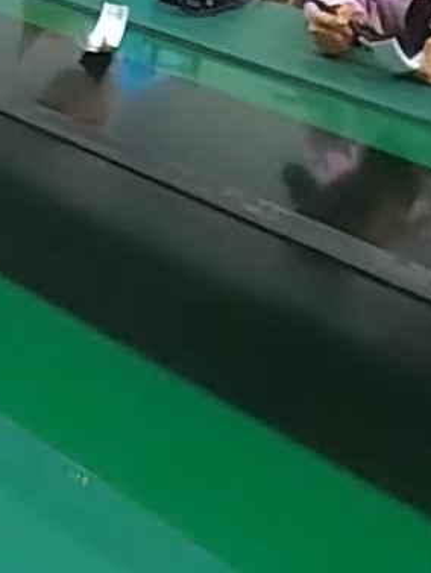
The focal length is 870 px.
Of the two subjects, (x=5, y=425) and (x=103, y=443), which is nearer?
(x=5, y=425)

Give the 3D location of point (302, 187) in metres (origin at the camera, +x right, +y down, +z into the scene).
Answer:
(0.164, -0.188, 1.638)

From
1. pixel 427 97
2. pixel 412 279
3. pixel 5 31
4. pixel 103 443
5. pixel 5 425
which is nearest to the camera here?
pixel 5 425

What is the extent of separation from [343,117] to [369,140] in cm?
6.2

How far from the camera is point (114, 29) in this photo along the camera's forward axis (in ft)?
4.642

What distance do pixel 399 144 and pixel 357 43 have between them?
19.4 centimetres

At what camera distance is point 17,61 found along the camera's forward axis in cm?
221.1

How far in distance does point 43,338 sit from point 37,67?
165.4cm

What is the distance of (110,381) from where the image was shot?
717 millimetres

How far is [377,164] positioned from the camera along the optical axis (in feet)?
5.836

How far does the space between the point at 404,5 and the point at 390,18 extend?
5.2 centimetres

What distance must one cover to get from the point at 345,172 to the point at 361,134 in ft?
0.720

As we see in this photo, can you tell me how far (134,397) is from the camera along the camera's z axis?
28.07 inches

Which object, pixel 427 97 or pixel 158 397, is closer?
pixel 158 397

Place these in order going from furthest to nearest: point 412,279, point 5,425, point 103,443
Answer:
1. point 412,279
2. point 103,443
3. point 5,425

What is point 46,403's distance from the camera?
0.693 meters

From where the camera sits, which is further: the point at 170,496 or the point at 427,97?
the point at 427,97

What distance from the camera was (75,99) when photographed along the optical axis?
2.232 metres

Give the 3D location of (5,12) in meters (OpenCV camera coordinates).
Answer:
(-0.527, -0.687, 2.102)

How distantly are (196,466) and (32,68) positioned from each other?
1777 mm

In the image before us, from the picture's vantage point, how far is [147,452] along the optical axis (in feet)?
2.263

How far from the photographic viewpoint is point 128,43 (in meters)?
1.707

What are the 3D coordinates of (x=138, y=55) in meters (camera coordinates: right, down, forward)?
(-0.154, -0.466, 1.709)
